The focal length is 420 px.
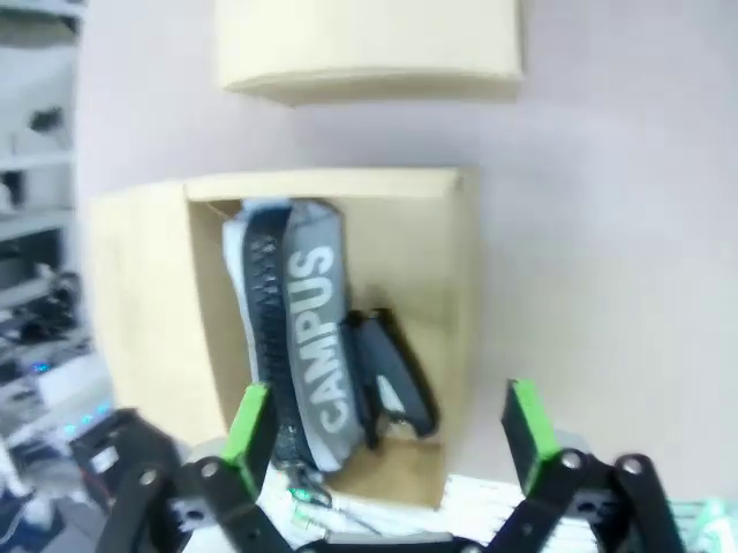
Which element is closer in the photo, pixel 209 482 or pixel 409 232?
pixel 209 482

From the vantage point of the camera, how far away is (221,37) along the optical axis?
0.219 metres

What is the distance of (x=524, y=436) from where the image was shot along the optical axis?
112mm

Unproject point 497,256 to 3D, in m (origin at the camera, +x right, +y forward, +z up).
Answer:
(0.094, 0.294, 0.021)

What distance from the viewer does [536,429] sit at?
0.106 m

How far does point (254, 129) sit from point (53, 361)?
7.059 ft

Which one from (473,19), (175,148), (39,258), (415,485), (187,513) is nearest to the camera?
(187,513)

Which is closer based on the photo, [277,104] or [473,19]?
[473,19]

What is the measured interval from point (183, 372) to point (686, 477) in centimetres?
47.6

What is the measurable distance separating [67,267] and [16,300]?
0.352m

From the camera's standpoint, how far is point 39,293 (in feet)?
5.389

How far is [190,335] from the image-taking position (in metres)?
0.302

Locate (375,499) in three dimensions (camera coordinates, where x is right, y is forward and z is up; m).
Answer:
(0.004, 0.289, -0.165)

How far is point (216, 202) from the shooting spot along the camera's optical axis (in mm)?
283

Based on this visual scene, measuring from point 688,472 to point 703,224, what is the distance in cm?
23.7

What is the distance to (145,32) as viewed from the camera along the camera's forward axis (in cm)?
33.1

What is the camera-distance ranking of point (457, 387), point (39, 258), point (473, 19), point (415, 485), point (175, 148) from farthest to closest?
point (39, 258) > point (175, 148) > point (415, 485) > point (457, 387) > point (473, 19)

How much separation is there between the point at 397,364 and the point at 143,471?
240 millimetres

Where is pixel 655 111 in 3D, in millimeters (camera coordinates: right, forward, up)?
(202, 226, 122)

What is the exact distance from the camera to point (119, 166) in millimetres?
387

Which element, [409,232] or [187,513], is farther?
[409,232]

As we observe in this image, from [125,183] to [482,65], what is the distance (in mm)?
384

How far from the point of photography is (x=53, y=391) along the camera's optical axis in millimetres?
1673
